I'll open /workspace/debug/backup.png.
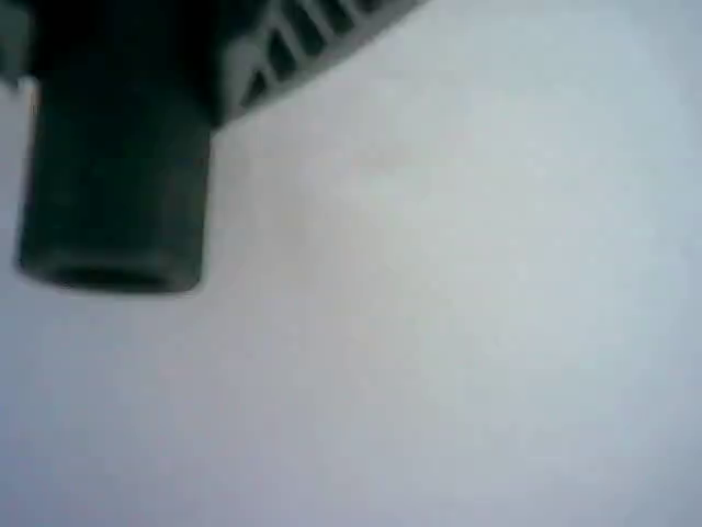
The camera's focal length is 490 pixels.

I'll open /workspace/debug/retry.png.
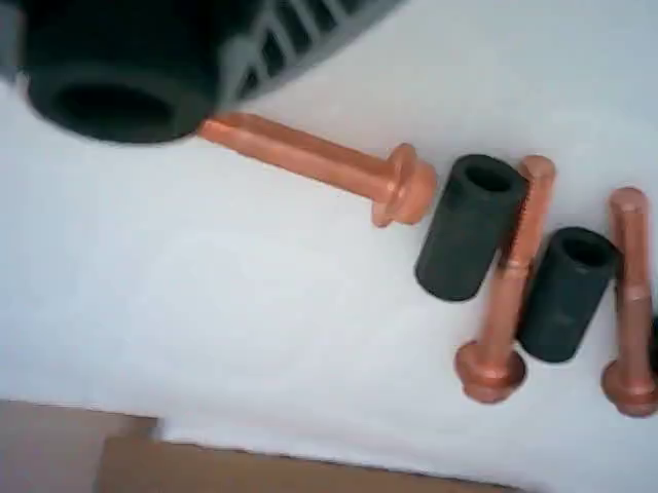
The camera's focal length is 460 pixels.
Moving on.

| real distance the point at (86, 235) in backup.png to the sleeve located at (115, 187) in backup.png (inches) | 0.3 |
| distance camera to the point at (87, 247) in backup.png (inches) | 3.0 |
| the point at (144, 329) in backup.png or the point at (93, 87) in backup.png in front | point at (93, 87) in backup.png |
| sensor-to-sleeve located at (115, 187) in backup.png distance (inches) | 3.0 |
